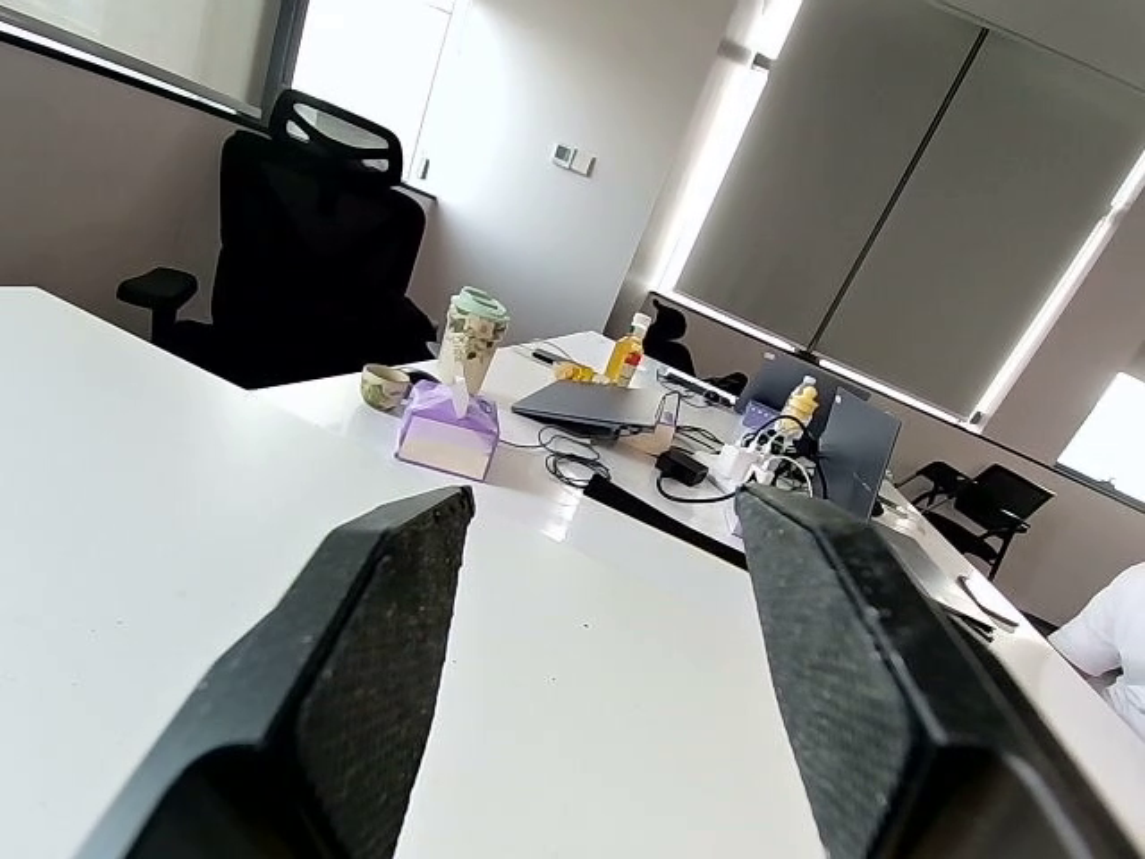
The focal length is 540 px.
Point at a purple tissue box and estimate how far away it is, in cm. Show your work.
Location: (439, 439)
Edge pixels: (402, 417), (498, 442)
Span in the image = √((498 − 402)² + (442 − 417)²) = 99 px
Actual span ≈ 10.1 cm
Distance = focal length × actual span ÷ span in the image = 540 × 10.1 ÷ 99 = 55.1 cm
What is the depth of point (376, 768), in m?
0.064
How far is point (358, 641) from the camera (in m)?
0.060
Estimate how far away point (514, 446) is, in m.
0.727
